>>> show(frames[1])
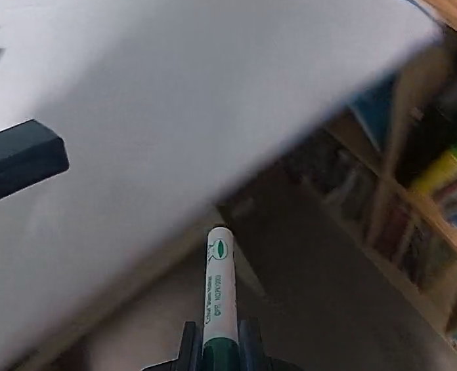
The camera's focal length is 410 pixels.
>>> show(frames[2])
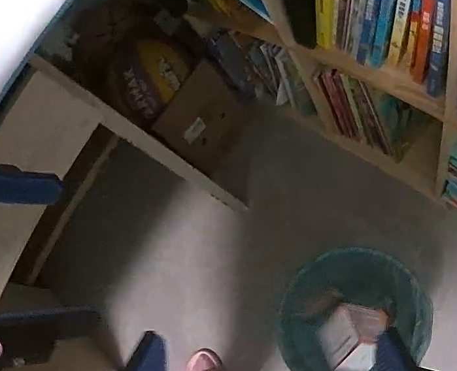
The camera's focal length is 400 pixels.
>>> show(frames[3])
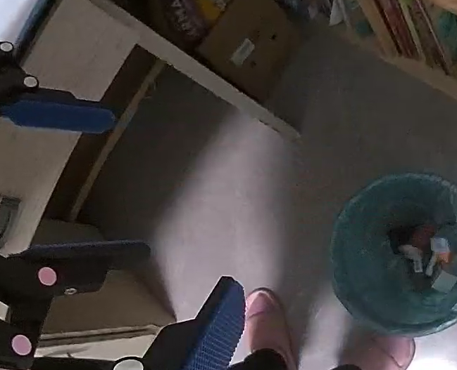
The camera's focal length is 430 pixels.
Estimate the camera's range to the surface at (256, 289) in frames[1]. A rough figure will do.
I'd estimate 89 centimetres.
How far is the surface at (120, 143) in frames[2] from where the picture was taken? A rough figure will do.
Looks like 120 centimetres.
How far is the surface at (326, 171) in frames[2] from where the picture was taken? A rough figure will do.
92 centimetres, roughly.
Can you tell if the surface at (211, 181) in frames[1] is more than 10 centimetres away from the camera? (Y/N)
Y
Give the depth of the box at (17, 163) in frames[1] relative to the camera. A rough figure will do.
The camera is 18 centimetres from the box at (17, 163) in frames[1].
